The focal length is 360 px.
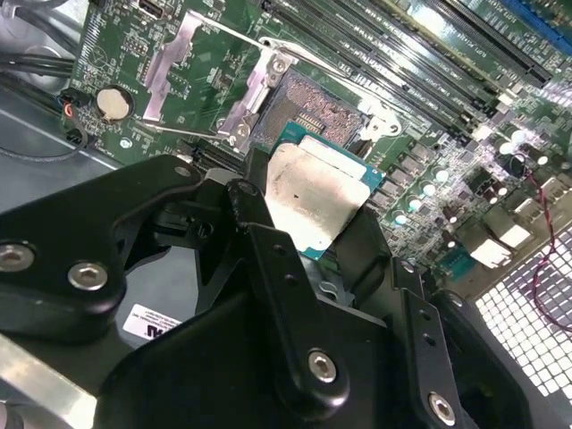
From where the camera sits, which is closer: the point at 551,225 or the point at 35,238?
the point at 35,238

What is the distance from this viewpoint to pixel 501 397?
0.088m

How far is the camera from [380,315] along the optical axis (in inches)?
4.19

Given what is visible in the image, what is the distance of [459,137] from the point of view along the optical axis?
21.3cm

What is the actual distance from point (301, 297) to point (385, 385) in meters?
0.026

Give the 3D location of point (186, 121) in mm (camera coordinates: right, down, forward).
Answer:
(-64, -59, 231)

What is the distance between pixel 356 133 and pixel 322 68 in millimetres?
46

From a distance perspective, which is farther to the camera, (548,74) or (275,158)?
(548,74)

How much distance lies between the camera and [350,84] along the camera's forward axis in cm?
21.2

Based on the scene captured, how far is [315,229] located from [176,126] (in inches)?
5.14

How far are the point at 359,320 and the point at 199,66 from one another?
0.182 m

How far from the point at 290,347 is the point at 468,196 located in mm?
228

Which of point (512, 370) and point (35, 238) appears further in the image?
point (512, 370)

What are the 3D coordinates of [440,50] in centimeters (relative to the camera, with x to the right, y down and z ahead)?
(8.9, -9.2, 20.1)

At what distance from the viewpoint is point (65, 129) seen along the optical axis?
23.8 cm

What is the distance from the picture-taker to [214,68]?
213 millimetres

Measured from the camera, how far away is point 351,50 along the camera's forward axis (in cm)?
20.2

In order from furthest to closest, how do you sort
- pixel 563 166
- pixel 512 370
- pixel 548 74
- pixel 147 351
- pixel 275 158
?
1. pixel 563 166
2. pixel 548 74
3. pixel 275 158
4. pixel 512 370
5. pixel 147 351

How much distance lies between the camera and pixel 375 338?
89 millimetres

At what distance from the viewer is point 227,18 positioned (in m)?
0.198

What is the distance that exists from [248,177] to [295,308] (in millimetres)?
69

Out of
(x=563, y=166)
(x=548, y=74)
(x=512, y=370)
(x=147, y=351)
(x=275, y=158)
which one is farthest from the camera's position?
(x=563, y=166)

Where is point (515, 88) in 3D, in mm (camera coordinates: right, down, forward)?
(137, -74, 208)
